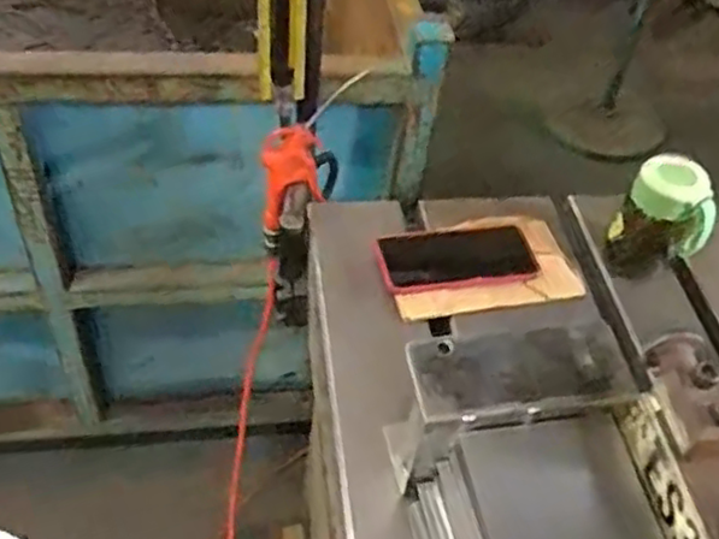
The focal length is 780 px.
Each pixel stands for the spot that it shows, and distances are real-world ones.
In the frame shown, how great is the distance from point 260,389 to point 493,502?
1.110 metres

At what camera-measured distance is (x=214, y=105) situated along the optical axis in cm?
107.9

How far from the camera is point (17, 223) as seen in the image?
3.946 ft

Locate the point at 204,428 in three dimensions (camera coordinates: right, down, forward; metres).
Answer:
(-0.344, 0.354, 1.724)

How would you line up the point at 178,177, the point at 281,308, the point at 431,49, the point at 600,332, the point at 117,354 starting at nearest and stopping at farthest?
the point at 600,332
the point at 281,308
the point at 431,49
the point at 178,177
the point at 117,354

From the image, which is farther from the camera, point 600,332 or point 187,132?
point 187,132

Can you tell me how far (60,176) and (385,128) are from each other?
1.654ft

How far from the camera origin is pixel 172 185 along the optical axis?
1235mm

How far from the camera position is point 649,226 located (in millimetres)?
830

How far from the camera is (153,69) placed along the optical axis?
101.3 cm

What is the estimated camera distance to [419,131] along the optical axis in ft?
3.805

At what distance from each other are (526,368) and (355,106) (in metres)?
0.629

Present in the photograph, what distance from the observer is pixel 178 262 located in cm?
137.2

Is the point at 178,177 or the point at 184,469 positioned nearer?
the point at 178,177

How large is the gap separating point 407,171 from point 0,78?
587mm

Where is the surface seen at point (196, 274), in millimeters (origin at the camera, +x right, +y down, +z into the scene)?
(-291, 10, 1393)

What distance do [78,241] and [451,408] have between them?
0.928 metres

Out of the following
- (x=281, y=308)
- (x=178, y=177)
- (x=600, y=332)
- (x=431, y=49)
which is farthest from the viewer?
(x=178, y=177)

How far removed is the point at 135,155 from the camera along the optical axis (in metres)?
1.163

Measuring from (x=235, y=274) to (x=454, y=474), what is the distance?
85.6 cm

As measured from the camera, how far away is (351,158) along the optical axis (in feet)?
4.052

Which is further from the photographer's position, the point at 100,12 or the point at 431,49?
the point at 100,12

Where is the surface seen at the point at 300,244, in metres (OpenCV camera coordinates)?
(-0.068, -0.028, 0.898)
